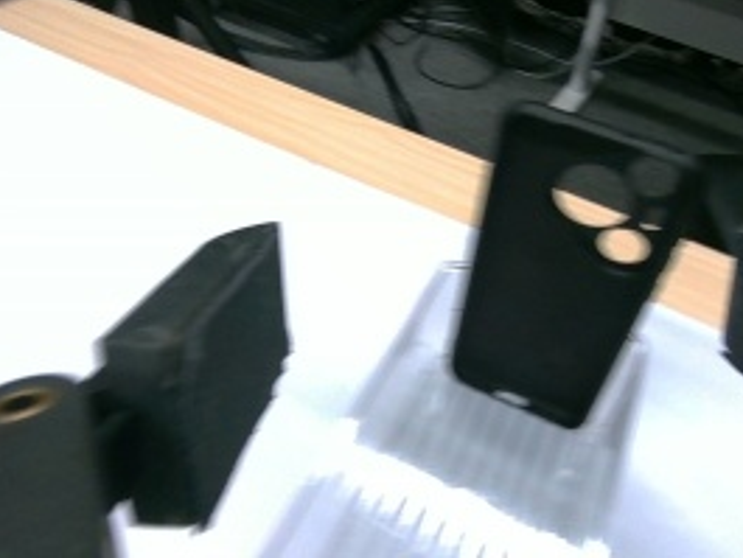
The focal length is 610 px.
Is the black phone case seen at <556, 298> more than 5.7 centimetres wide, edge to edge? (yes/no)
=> Yes.
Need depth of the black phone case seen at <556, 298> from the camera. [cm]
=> 26.6
